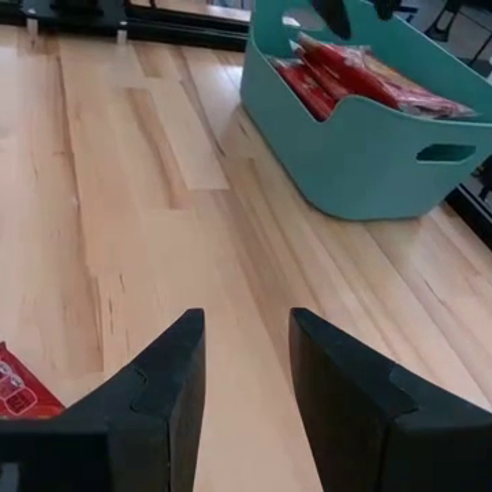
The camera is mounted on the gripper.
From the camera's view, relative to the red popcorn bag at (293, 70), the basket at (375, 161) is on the right.
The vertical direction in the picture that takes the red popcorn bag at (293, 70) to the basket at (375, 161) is down.
